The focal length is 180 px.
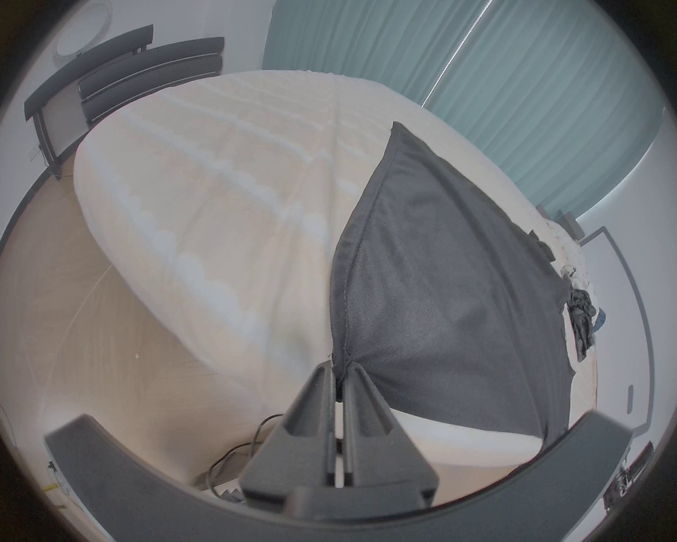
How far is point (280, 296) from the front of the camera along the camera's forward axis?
0.103m

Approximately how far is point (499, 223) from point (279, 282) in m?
0.378

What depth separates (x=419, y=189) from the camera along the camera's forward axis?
0.212 m

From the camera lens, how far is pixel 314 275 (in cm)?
11.4

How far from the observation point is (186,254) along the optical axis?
0.094 m

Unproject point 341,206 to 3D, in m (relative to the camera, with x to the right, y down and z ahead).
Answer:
(0.004, -0.054, 0.151)

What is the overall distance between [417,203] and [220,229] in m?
0.200

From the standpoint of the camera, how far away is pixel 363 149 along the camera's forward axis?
0.707 ft

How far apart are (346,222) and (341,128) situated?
190 millimetres

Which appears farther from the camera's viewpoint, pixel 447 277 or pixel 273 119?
pixel 273 119

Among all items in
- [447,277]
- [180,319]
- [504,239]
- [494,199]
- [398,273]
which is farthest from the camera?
[494,199]

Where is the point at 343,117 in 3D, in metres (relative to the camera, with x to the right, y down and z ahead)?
(0.010, -0.260, 0.255)

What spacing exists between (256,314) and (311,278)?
39mm

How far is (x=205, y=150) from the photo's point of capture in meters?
0.131

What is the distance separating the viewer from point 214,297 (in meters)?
0.092

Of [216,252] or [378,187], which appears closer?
[216,252]

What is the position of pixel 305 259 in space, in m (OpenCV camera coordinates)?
(-0.020, -0.007, 0.116)

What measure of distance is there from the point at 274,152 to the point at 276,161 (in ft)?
0.055

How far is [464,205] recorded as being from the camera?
0.760 feet

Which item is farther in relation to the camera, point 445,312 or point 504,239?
point 504,239

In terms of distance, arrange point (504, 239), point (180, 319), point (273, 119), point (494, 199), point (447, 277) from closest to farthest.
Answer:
point (180, 319)
point (447, 277)
point (273, 119)
point (504, 239)
point (494, 199)

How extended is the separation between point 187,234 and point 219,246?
26 millimetres

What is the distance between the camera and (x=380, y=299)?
5.03 inches
